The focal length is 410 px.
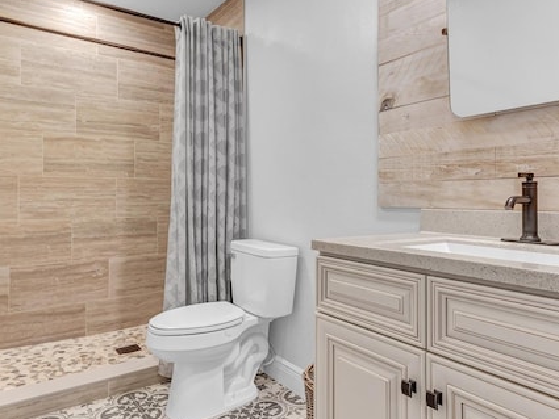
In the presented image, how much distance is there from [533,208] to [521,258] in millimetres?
157

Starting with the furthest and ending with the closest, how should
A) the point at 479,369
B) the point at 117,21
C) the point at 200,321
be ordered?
the point at 117,21 → the point at 200,321 → the point at 479,369

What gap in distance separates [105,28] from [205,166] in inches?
54.5

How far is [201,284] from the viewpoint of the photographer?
238cm

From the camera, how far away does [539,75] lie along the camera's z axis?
1.19 meters

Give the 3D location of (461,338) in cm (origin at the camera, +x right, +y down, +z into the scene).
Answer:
(39, 27, 86)

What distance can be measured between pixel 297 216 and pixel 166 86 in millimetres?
1701

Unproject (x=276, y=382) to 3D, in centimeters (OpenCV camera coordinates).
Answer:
(-1, 96, 228)

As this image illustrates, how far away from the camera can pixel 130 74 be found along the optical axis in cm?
298

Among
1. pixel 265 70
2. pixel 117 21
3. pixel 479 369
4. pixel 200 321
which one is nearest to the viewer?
pixel 479 369

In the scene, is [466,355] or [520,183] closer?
[466,355]

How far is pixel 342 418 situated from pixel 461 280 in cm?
56

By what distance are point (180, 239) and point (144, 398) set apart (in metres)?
0.84

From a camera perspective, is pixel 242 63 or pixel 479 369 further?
pixel 242 63

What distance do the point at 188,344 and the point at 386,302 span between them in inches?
43.3

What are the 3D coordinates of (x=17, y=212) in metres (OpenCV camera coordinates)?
(-1.66, 0.01, 2.61)

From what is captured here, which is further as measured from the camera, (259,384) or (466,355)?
(259,384)

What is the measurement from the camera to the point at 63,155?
275 cm

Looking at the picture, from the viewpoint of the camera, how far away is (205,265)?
2.39 metres

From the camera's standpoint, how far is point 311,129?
2.04m

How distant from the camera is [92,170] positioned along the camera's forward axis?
285 centimetres

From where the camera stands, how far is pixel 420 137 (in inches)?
59.8

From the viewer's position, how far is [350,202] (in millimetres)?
1826
